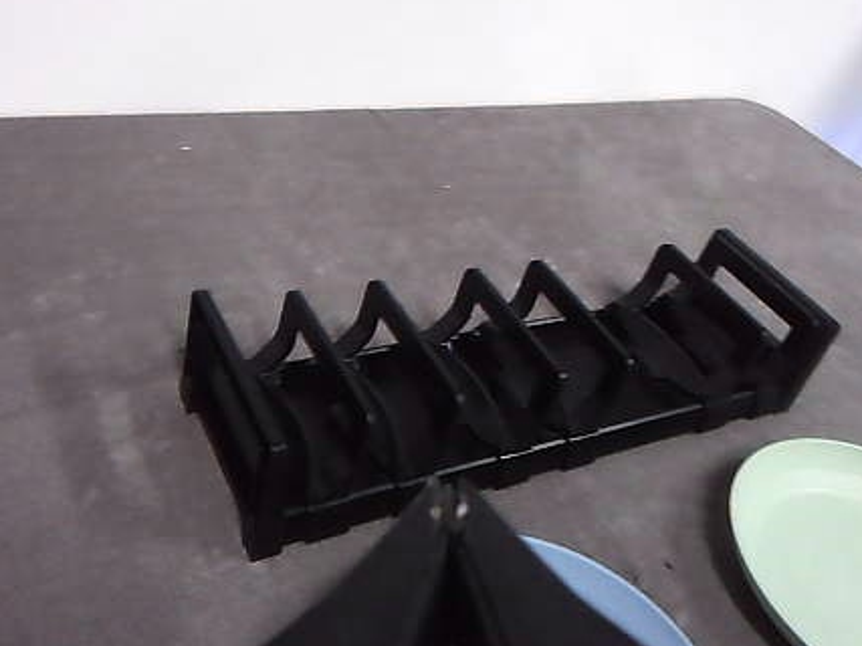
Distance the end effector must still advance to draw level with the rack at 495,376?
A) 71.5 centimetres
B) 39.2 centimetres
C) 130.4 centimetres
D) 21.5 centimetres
B
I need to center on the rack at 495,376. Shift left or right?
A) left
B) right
B
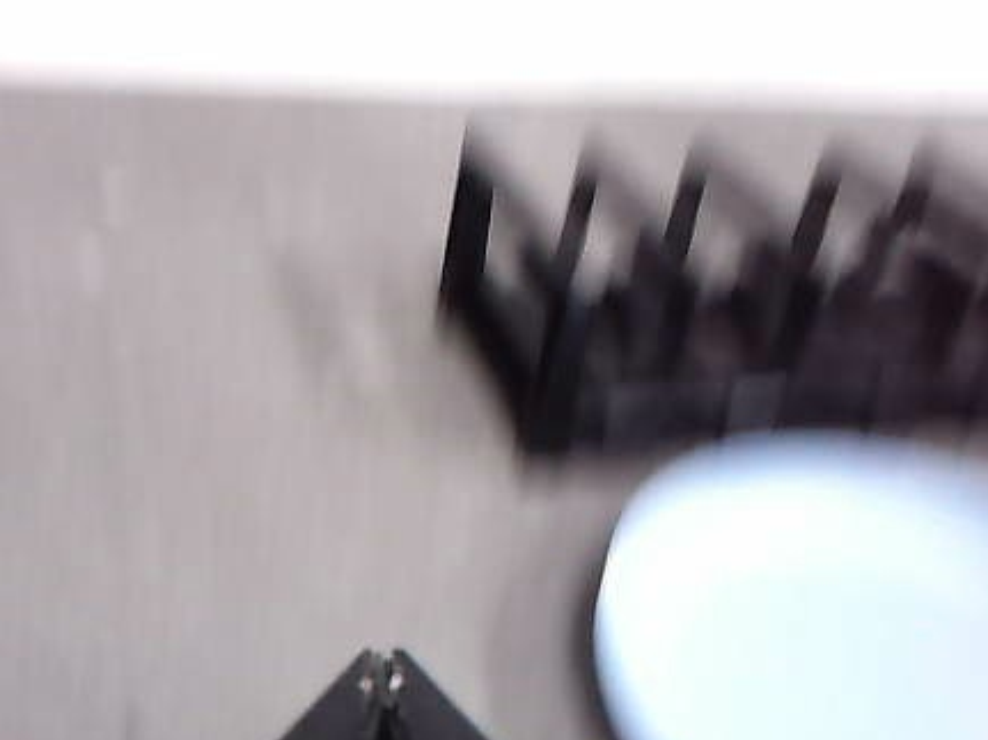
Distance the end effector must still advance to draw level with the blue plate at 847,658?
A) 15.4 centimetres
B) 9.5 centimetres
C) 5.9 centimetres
A
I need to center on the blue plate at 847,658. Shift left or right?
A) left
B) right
B
